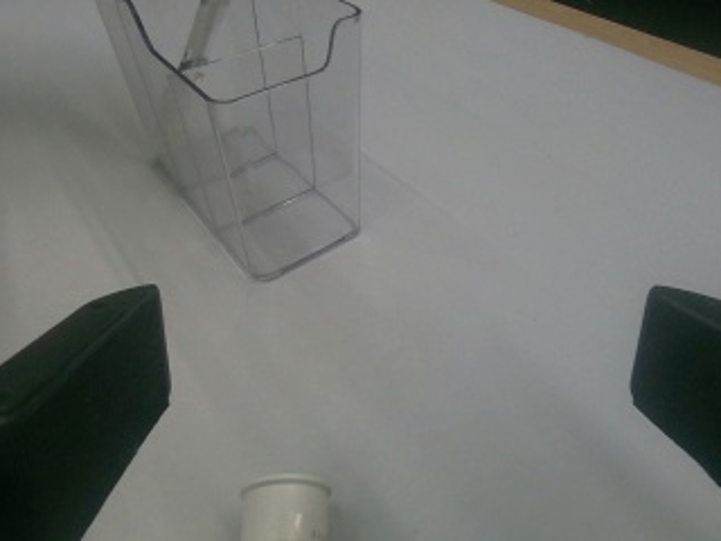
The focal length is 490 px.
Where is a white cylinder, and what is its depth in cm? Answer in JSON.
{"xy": [285, 499], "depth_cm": 13.2}
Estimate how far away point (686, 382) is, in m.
0.08
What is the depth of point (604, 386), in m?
0.18
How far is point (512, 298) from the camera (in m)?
0.21
